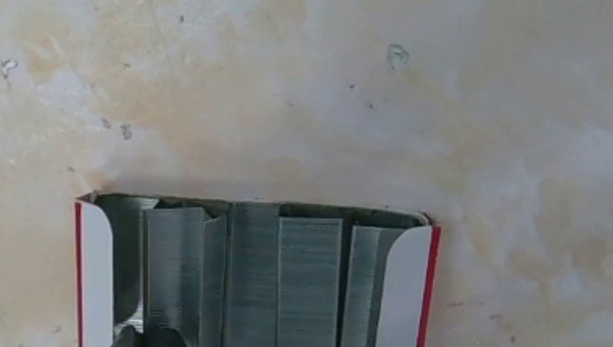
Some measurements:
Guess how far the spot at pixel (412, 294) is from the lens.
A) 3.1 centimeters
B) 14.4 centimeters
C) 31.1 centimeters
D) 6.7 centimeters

B)

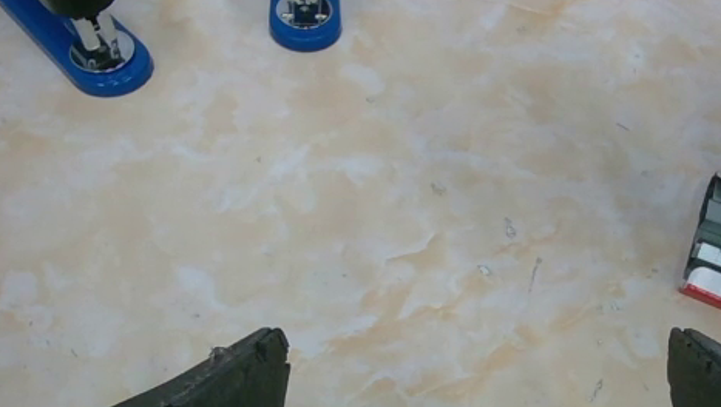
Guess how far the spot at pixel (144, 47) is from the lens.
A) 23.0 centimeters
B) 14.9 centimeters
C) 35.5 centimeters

C)

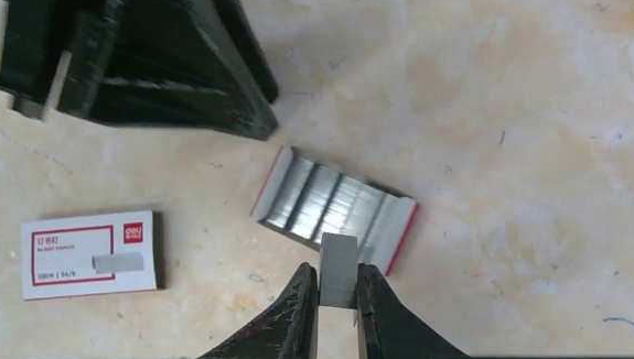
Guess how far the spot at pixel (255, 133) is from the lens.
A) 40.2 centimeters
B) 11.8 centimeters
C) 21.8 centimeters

C)

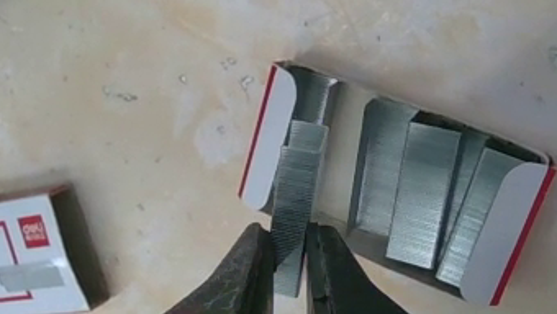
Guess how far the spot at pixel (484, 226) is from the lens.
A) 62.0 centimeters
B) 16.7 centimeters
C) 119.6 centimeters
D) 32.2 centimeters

B)

